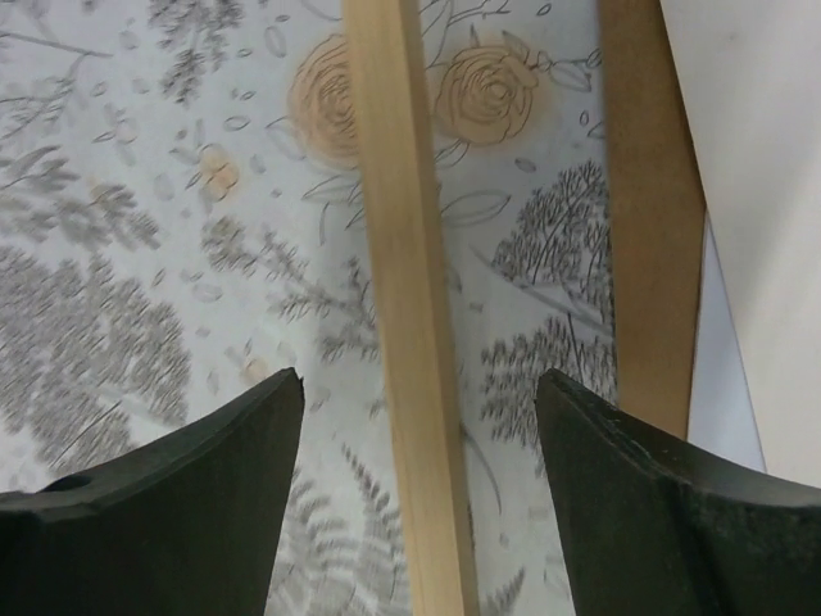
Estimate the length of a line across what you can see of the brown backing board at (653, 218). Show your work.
Physical size ≈ 2.2 cm
Edges: (611, 221), (704, 216)
Size in pixels = √((704 − 611)² + (221 − 216)²) = 93 px
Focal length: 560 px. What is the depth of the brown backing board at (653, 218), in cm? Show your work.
Depth = focal length × physical size ÷ size in pixels = 560 × 2.2 ÷ 93 = 13.2 cm
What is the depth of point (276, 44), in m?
0.17
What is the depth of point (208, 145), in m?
0.18
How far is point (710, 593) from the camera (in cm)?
6.1
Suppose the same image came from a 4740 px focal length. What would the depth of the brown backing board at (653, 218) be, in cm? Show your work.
Depth = focal length × physical size ÷ size in pixels = 4740 × 2.2 ÷ 93 = 112.1 cm
